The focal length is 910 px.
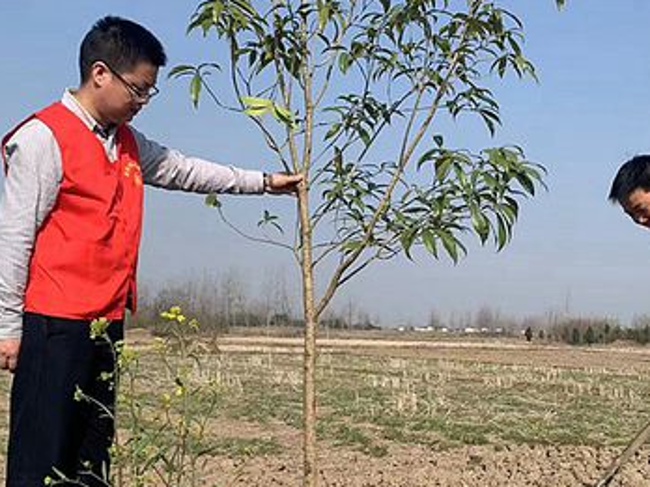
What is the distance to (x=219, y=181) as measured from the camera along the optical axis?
12.8ft

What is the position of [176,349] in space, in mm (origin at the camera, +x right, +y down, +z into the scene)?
(-404, 293, 2567)

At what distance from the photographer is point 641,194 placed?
430 centimetres

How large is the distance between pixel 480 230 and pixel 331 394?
533 inches

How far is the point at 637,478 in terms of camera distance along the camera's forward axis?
6905mm

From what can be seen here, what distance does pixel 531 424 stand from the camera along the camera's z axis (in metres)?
12.0

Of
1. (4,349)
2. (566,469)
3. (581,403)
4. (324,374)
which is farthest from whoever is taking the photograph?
(324,374)

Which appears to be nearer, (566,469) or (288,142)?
(288,142)

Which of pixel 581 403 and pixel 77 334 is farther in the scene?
pixel 581 403

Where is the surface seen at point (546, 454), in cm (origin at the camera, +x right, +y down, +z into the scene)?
(209, 199, 841)

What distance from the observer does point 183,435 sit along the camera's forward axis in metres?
2.41

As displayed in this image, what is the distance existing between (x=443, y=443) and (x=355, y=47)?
6.85 meters

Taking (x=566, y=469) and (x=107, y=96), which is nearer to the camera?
(x=107, y=96)

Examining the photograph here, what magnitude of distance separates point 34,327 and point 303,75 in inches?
54.2

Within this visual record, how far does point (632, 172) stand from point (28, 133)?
108 inches

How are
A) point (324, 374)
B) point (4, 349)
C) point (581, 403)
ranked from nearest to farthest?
point (4, 349) < point (581, 403) < point (324, 374)

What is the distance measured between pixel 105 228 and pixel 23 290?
37 centimetres

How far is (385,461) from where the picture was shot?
8181mm

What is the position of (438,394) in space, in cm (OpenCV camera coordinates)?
(214, 286, 1707)

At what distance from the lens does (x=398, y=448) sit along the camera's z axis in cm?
927

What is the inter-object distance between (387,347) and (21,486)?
49886 millimetres

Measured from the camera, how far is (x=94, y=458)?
3706 millimetres

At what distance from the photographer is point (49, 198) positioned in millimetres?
3497
